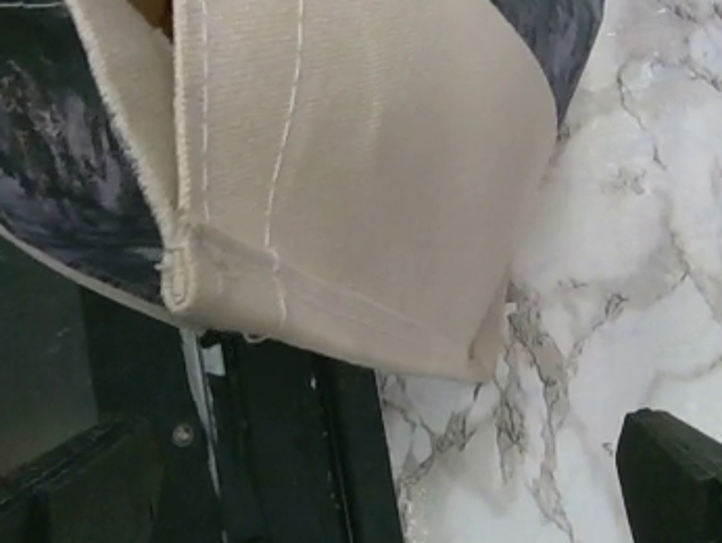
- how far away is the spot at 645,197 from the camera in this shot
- 396 mm
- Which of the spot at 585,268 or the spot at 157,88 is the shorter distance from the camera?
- the spot at 157,88
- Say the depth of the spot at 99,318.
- 451 mm
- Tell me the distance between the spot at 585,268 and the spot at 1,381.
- 320 mm
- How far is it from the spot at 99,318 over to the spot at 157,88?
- 361 mm
